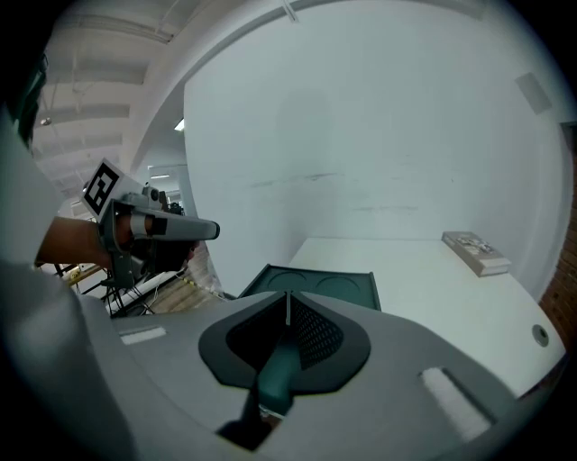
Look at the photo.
What's the distance to the lid at (325, 288) from the camera position in centimeters? Tell me briefly.
=> Roughly 23.8 centimeters from the viewpoint.
From the viewpoint of this shot, is pixel (303, 123) under 20 centimeters away?
=> no
Between pixel (284, 242) and the lid at (325, 288), what's the distance in centimeters? Tell me briefly.
=> Around 50.1 centimeters.
How far is pixel (195, 301) located from pixel (303, 123) in centimeters? Tell me briefly.
=> Roughly 184.5 centimeters in a straight line.
Give the depth of pixel (195, 301) relative to the camera. Use centimeters. Tell me briefly.
=> About 123.2 centimeters from the camera.
Need to know the nearer one: pixel (284, 242) or pixel (342, 193). Tell me briefly.
=> pixel (342, 193)
